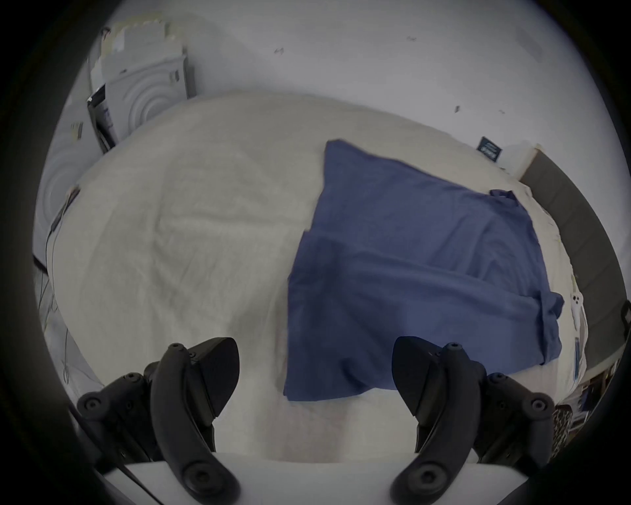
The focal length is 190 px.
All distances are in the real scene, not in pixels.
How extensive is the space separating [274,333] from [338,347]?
5.2 cm

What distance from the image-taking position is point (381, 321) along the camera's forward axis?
0.15 meters

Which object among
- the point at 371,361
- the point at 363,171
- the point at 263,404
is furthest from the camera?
the point at 363,171

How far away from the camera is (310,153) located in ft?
0.95

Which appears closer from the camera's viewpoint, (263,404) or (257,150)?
(263,404)

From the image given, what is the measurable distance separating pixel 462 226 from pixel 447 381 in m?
0.29

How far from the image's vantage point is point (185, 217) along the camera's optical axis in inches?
7.52

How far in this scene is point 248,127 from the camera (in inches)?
13.64

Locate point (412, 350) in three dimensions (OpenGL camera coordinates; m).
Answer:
(0.050, -0.050, -0.080)

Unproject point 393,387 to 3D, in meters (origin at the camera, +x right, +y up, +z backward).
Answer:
(0.063, -0.110, -0.119)

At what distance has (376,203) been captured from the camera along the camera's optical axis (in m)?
0.24

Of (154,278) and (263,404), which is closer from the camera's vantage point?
(263,404)

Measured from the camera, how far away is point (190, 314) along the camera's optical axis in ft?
0.44

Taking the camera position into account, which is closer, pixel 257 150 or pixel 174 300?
pixel 174 300

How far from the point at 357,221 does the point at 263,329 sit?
0.504 feet

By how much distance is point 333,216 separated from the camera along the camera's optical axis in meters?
0.21

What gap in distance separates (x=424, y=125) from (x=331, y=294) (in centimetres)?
97.0

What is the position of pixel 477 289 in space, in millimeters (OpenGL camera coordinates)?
(202, -46, -174)

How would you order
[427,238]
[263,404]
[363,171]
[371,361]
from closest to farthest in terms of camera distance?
[263,404], [371,361], [427,238], [363,171]

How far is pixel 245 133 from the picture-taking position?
1.066 ft

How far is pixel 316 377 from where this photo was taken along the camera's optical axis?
12.2cm

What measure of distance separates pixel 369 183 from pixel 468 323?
229mm

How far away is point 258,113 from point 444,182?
50.6cm
